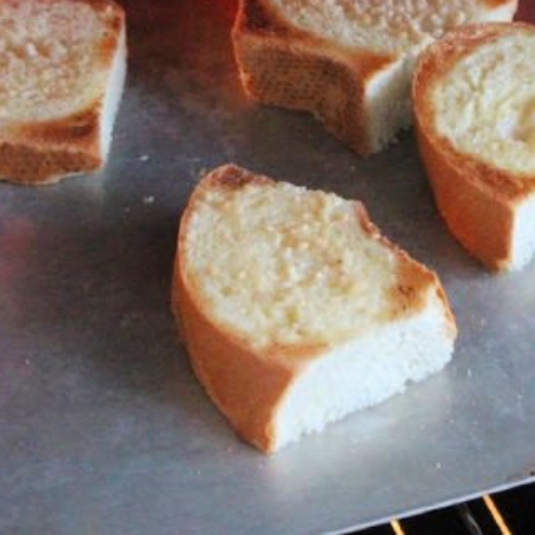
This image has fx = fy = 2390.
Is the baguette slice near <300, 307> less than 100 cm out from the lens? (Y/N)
Y
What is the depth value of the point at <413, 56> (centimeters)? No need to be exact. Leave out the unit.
65
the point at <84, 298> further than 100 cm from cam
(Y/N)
N
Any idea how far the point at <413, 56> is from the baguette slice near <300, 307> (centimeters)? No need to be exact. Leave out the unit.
10
